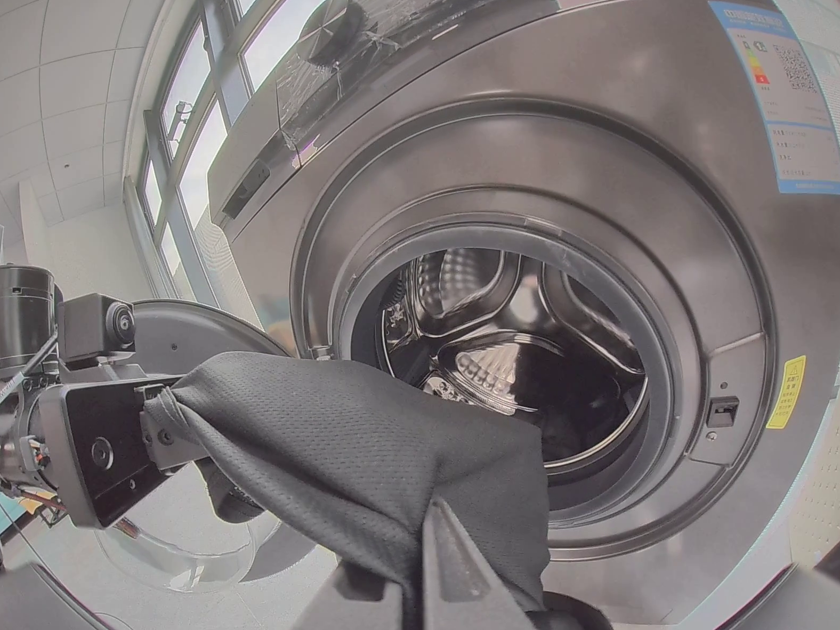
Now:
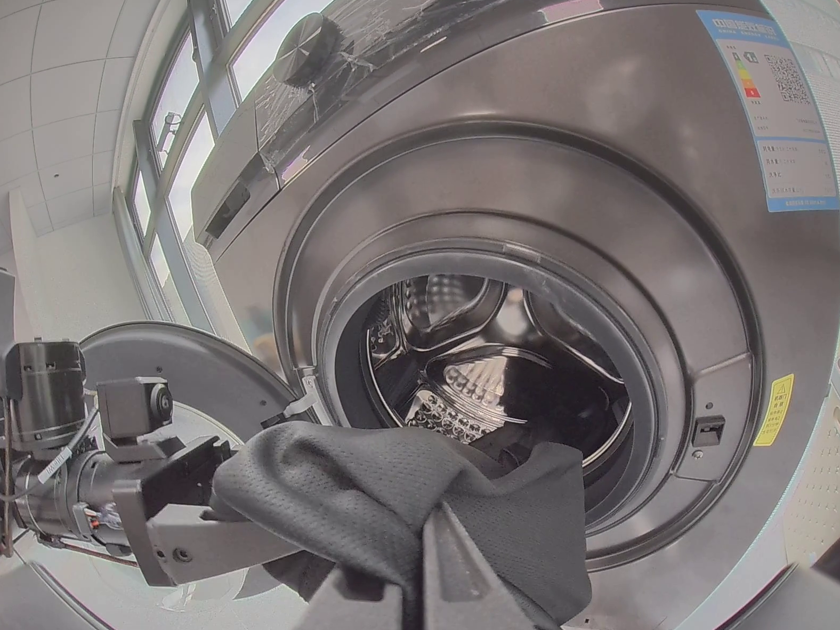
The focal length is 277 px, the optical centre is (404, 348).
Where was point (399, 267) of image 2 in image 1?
[420, 241]
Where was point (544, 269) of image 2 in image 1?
[565, 242]
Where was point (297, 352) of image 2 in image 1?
[312, 334]
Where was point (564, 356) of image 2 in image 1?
[577, 344]
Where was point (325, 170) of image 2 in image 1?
[347, 147]
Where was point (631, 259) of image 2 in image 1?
[649, 235]
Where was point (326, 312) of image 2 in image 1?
[344, 290]
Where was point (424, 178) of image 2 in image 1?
[446, 154]
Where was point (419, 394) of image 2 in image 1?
[430, 380]
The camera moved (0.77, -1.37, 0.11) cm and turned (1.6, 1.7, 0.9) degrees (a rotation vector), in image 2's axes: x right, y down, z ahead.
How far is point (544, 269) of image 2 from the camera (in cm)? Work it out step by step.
Same point in image 1: (565, 242)
Lens distortion: too large to triangulate
Depth ≈ 14.6 cm
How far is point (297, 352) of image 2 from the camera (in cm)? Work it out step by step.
Same point in image 1: (312, 334)
Lens distortion: small
Corrected for the turn = (312, 334) rotated by (-1.6, -1.7, -0.9) degrees = (303, 343)
Shift in y = 343 − 352 = -9 px, too small to triangulate
Depth ≈ 31.9 cm
